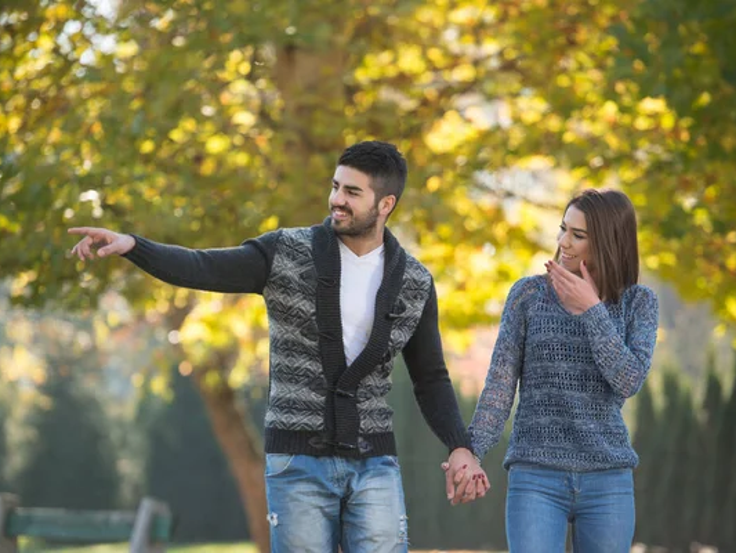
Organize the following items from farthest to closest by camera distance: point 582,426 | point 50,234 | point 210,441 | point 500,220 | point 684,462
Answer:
1. point 210,441
2. point 684,462
3. point 500,220
4. point 50,234
5. point 582,426

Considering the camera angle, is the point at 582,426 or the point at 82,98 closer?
the point at 582,426

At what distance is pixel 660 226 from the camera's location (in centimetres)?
1964

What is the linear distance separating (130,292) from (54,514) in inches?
179

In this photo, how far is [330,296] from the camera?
30.9 feet

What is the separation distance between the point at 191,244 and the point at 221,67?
124 cm

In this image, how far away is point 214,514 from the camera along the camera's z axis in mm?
48378

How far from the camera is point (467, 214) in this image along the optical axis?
23077mm

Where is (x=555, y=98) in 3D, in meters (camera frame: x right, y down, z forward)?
(1.43, -1.35, 21.33)

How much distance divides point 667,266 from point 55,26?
567 centimetres

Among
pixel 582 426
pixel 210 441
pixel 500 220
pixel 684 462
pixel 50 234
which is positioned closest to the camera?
pixel 582 426

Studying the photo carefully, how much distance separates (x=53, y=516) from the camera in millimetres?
16721

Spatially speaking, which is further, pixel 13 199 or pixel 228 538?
pixel 228 538

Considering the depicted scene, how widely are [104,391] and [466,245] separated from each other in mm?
52621

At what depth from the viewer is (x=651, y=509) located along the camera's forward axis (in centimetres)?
3481

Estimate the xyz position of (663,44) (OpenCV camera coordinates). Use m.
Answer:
(1.88, -1.47, 17.84)

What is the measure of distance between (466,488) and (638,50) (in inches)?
337

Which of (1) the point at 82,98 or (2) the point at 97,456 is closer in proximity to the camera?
(1) the point at 82,98

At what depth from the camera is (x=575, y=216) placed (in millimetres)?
9819

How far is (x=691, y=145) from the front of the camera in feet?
63.4

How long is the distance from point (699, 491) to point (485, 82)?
12243 mm

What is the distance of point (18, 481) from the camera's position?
48.2 m

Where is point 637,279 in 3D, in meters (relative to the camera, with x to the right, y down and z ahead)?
(0.97, 0.01, 10.08)
